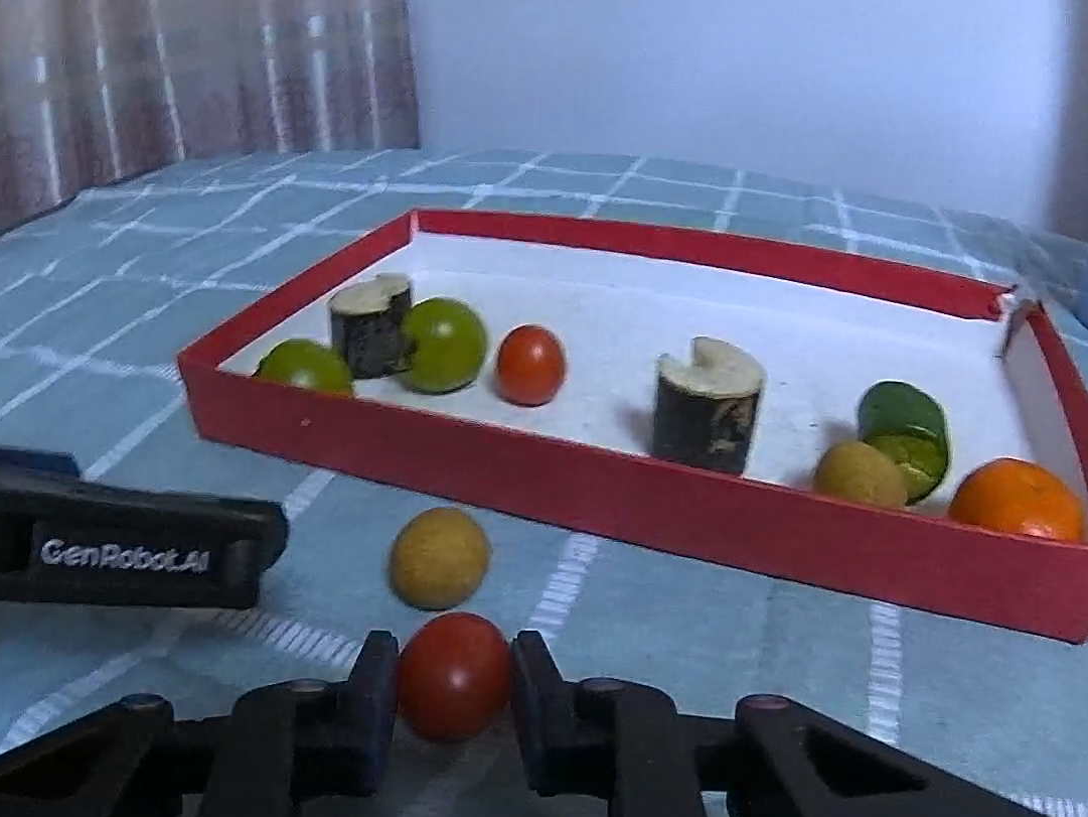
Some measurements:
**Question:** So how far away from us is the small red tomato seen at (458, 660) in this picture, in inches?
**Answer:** Depth: 5.0 in.

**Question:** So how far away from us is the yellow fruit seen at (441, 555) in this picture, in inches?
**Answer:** Depth: 7.3 in.

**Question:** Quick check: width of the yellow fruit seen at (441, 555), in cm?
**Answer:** The yellow fruit seen at (441, 555): about 2.7 cm.

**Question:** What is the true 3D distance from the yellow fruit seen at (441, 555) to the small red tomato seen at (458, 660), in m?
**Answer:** Best guess: 0.059 m.

